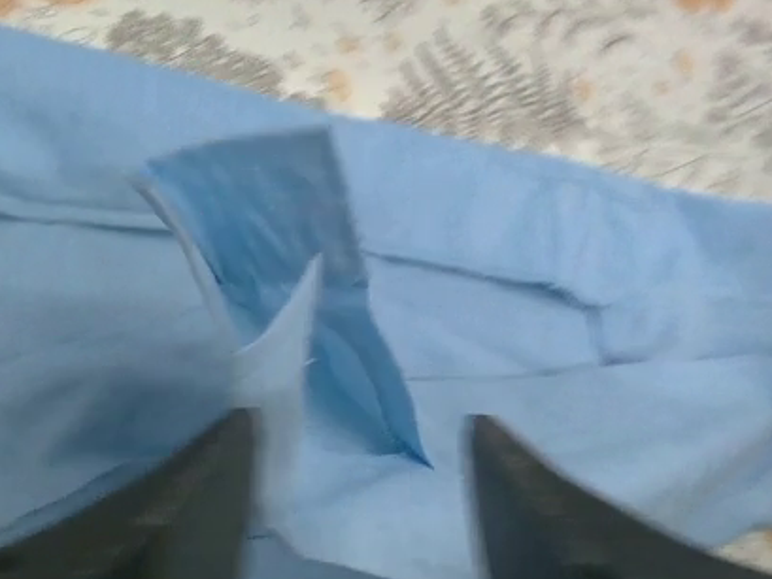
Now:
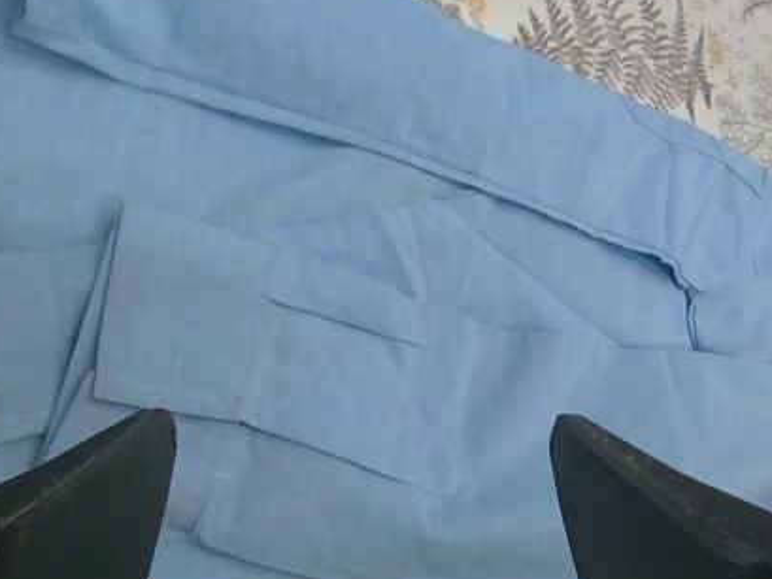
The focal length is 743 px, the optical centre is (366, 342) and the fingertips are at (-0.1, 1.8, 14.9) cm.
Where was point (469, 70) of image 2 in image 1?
[337, 152]
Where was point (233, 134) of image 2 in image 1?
[131, 245]
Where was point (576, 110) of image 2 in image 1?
[445, 167]
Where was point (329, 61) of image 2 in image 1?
[204, 168]
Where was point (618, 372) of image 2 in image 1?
[533, 394]
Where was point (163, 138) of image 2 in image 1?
[68, 259]
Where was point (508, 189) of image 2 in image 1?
[393, 248]
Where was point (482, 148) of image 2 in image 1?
[361, 216]
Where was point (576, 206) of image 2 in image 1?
[460, 252]
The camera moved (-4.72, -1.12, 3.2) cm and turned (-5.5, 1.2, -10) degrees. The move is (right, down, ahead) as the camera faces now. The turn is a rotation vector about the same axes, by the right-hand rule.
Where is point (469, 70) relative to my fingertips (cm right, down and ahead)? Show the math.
Match in image 1: (337, 152)
Lens distortion: small
Without the rotation = (337, 152) rotated by (5.5, -1.2, 10) degrees = (361, 70)
Disparity in x = 361 - 469 = -108 px
Pixels from centre = 361 - 366 = -5 px
Depth = (focal length * move right - pixels from centre * move ahead) / disparity = (743 * (-4.72) - (-5) * 3.2) / (-108) = (-3506.96 - (-16)) / (-108) = -3490.96 / (-108) = 32.3 cm
Right of the camera = (x - centre x) * depth / focal length = (469 - 366) * 32.3 / 743 = 4.5 cm
Down from the camera = (y - centre y) * depth / focal length = (70 - 342) * 32.3 / 743 = -11.8 cm
From the fingertips = (right, down, depth) - fingertips = (4.5, -11.8, 32.3) - (-0.1, 1.8, 14.9) = (4.6, -13.6, 17.4) cm
Is that point where the fingertips would close? no
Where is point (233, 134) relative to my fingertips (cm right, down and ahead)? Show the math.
Match in image 1: (131, 245)
Lens distortion: small
Without the rotation = (131, 245) rotated by (5.5, -1.2, 10) degrees = (136, 129)
Disparity in x = 136 - 233 = -97 px
Pixels from centre = 136 - 366 = -230 px
Depth = (focal length * move right - pixels from centre * move ahead) / disparity = (743 * (-4.72) - (-230) * 3.2) / (-97) = (-3506.96 - (-736)) / (-97) = -2770.96 / (-97) = 28.6 cm
Right of the camera = (x - centre x) * depth / focal length = (233 - 366) * 28.6 / 743 = -5.1 cm
Down from the camera = (y - centre y) * depth / focal length = (134 - 342) * 28.6 / 743 = -8.0 cm
From the fingertips = (right, down, depth) - fingertips = (-5.1, -8.0, 28.6) - (-0.1, 1.8, 14.9) = (-5.0, -9.8, 13.7) cm
Is that point where the fingertips would close? no
